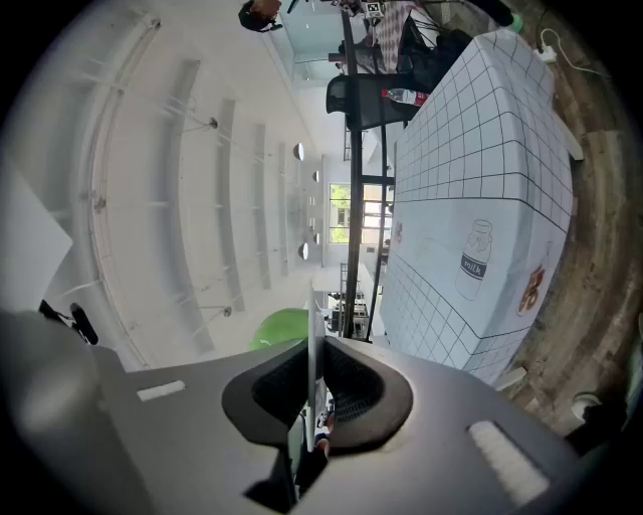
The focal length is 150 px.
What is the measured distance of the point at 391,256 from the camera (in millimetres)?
941

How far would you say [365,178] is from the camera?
3.024 feet

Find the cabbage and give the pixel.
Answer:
(278, 326)

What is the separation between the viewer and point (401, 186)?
74.6 centimetres

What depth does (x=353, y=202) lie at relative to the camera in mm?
976

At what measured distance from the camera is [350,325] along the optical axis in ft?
4.01

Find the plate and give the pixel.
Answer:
[312, 336]

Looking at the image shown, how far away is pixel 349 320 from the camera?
1.21m

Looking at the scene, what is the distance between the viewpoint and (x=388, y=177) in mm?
898
